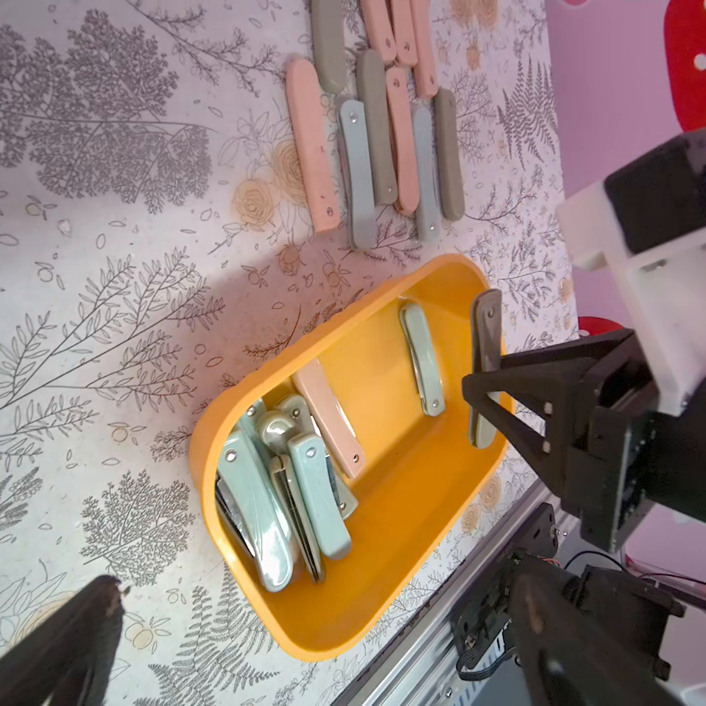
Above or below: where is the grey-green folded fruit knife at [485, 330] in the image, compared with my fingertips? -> The grey-green folded fruit knife at [485, 330] appears above the fingertips in the image.
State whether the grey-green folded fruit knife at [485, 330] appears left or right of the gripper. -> I'm going with right.
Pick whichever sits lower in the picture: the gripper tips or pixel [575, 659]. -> In the picture, pixel [575, 659] appears lower than the gripper tips.
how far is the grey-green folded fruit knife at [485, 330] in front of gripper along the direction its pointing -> Around 6.2 in to go.
